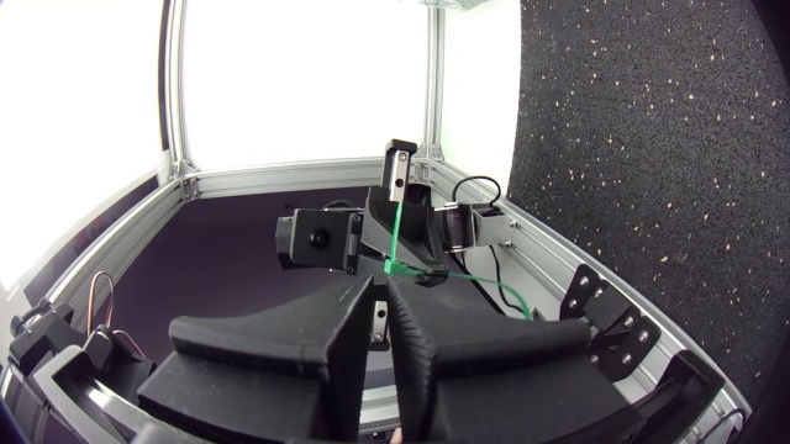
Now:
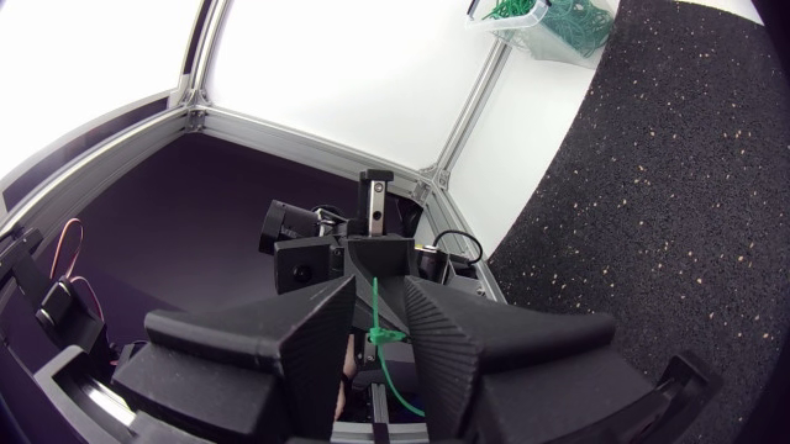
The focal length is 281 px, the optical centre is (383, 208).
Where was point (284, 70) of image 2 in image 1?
[254, 113]
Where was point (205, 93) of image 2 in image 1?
[189, 161]
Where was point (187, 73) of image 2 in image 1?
[166, 149]
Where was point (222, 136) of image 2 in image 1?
[220, 194]
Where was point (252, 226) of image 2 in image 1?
[280, 280]
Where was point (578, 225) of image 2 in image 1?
[565, 118]
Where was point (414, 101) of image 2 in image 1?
[380, 93]
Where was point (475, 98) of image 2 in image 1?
[432, 67]
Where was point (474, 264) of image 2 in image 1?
[496, 203]
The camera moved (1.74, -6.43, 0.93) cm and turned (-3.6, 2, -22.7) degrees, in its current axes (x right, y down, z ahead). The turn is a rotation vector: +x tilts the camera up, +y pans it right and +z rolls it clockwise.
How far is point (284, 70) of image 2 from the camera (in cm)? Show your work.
Same point in image 1: (254, 113)
Lens distortion: too large to triangulate
Depth by eye ~ 64.6 cm
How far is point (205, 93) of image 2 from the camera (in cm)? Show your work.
Same point in image 1: (189, 161)
Lens distortion: too large to triangulate
Depth by eye ~ 62.9 cm
